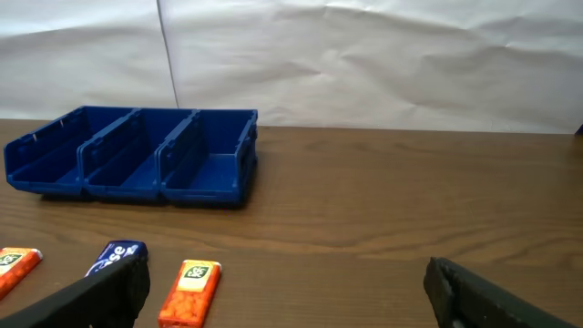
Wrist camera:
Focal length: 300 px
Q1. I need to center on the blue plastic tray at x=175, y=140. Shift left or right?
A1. Left.

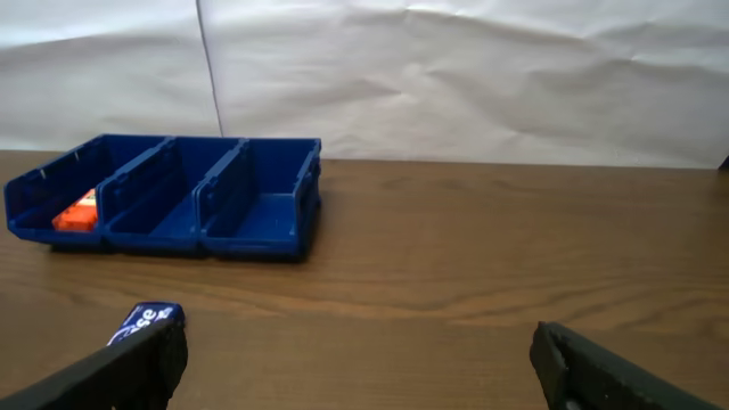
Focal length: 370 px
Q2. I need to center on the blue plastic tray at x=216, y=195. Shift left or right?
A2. Left.

